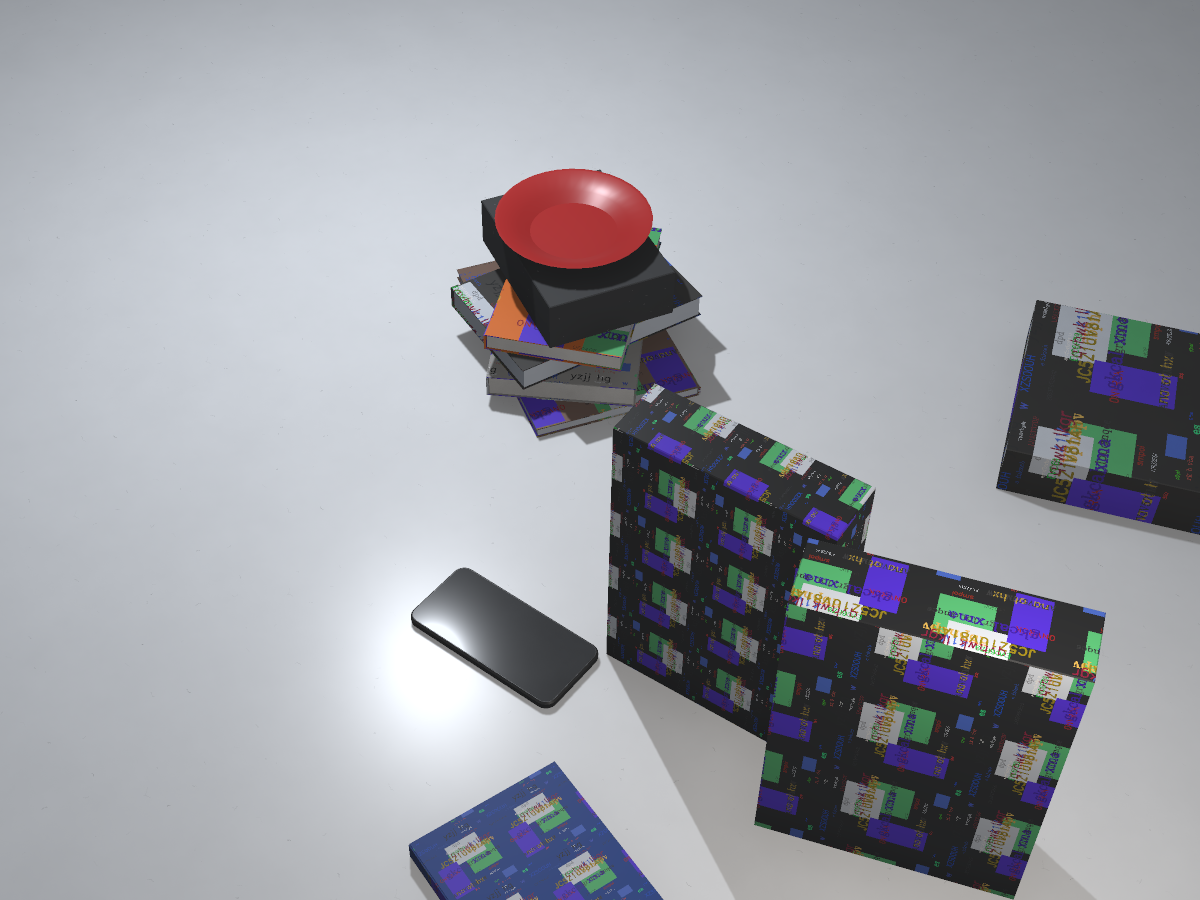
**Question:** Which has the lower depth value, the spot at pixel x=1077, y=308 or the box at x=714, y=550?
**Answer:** box at x=714, y=550

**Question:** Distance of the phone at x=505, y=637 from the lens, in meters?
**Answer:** 1.4

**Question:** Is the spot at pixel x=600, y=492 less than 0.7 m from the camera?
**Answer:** No

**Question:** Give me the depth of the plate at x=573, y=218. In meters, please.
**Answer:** 1.6

